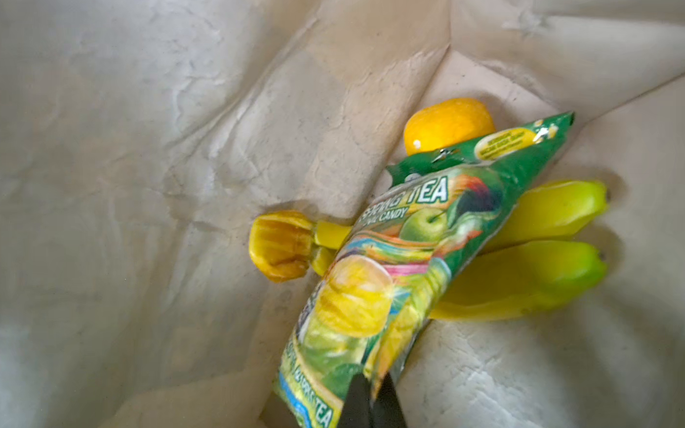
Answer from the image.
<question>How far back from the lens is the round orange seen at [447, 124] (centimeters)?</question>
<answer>Its depth is about 17.4 centimeters.</answer>
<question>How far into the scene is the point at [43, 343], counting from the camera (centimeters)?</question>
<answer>The camera is 11.0 centimeters from the point at [43, 343].</answer>
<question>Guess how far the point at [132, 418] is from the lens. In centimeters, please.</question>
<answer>14.9 centimeters from the camera.</answer>
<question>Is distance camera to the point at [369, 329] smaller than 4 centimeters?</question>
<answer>No.</answer>
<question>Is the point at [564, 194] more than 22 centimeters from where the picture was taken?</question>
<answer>No.</answer>
